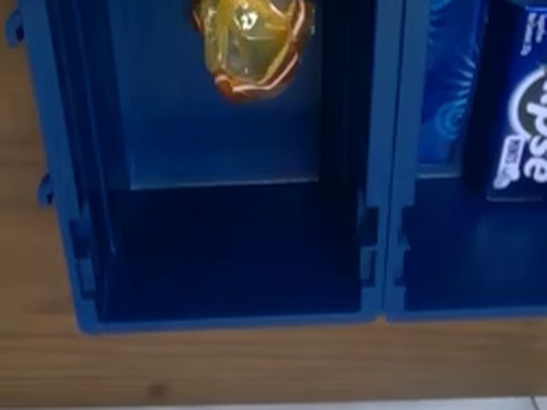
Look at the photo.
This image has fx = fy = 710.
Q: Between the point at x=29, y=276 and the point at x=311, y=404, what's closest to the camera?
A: The point at x=29, y=276.
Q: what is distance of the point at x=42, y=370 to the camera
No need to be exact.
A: 358 mm.
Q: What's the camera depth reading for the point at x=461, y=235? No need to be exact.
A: 270 mm.
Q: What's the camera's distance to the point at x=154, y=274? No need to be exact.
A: 253 mm.
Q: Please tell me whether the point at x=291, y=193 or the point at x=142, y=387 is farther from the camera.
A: The point at x=142, y=387.
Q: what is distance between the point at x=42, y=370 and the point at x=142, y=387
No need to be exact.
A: 51 mm.
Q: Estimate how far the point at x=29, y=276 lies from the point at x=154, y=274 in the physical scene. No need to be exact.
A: 102 mm.
